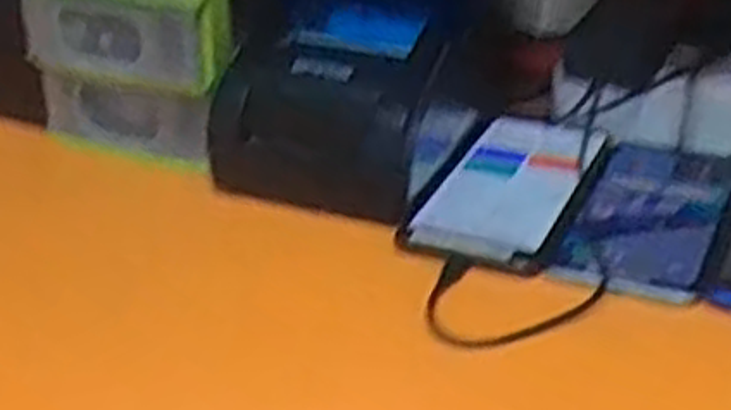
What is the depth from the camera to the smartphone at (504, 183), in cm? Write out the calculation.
Edges: (401, 243), (608, 136)
Physical size across the view ≈ 13.1 cm
Size in pixels = √((608 − 401)² + (243 − 136)²) = 233 px
Focal length ≈ 1090 px
Distance from the camera = focal length × physical size / size in pixels = 1090 × 13.1 / 233 = 61.3 cm
